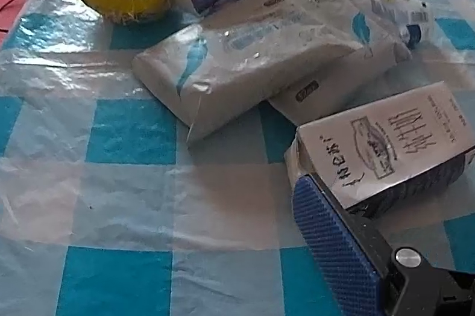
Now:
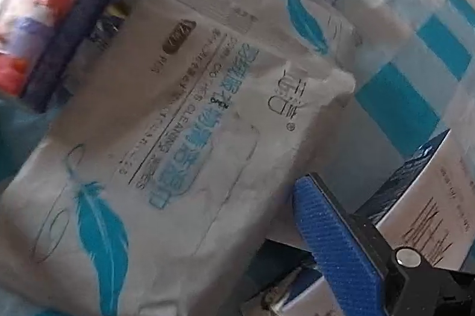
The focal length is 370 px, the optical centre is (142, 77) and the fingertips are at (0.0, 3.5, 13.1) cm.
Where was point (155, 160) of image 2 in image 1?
[235, 36]
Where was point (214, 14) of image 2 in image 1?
[298, 0]
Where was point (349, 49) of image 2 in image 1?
[386, 49]
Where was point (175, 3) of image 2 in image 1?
out of view
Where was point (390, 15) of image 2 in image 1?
[464, 71]
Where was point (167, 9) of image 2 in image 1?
out of view
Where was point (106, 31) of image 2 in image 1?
out of view
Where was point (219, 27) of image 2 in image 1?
[295, 4]
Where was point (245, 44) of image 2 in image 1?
[303, 12]
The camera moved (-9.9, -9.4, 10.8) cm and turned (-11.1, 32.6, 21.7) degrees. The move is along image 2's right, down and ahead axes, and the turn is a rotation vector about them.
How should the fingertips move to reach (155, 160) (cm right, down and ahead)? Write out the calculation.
In image 1: (235, 36)
Lens distortion: small
Without the rotation = (235, 36) rotated by (11.1, -32.6, -21.7) degrees = (-17, -34)
Parallax in y = -34 − 160 = -194 px
Pixels from centre = -34 − 77 = -111 px
Depth = (focal length × move down − pixels from centre × move ahead) ÷ parallax = (370 × (-9.4) − (-111) × 10.8) ÷ (-194) = (-3478 − (-1198.8)) ÷ (-194) = -2279.2 ÷ (-194) = 11.7 cm
Right of the camera = (x − centre x) × depth ÷ focal length = (155 − 142) × 11.7 ÷ 370 = 0.4 cm
Down from the camera = (y − centre y) × depth ÷ focal length = (160 − 77) × 11.7 ÷ 370 = 2.6 cm
From the fingertips = (right, down, depth) − fingertips = (0.4, 2.6, 11.7) − (0.0, 3.5, 13.1) = (0.4, -0.9, -1.4) cm
Between the fingers? maybe
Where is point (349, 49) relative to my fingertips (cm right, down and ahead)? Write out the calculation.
In image 1: (386, 49)
Lens distortion: too large to triangulate
Depth by eye ≈ 16.6 cm
Right of the camera ≈ 10.5 cm
Down from the camera ≈ -1.4 cm
From the fingertips = (right, down, depth) − fingertips = (10.5, -1.4, 16.6) − (0.0, 3.5, 13.1) = (10.5, -4.9, 3.5) cm
Between the fingers? no
